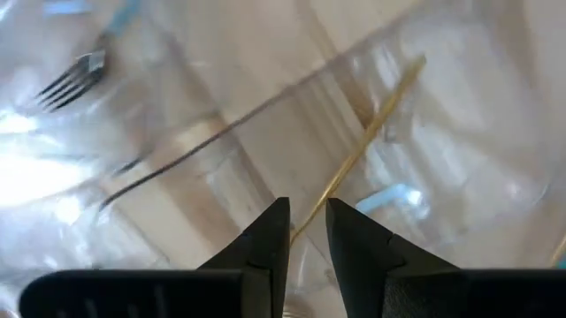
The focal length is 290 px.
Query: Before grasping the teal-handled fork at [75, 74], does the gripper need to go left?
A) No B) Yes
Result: B)
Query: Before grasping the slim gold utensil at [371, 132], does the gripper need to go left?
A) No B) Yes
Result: A)
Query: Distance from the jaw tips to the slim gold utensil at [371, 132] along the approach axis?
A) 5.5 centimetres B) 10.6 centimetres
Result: B)
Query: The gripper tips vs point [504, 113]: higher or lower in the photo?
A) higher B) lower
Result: B)
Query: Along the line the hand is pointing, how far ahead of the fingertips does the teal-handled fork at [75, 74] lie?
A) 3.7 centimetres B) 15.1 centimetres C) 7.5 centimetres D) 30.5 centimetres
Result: B)
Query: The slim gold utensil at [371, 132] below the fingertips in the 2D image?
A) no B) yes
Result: A)
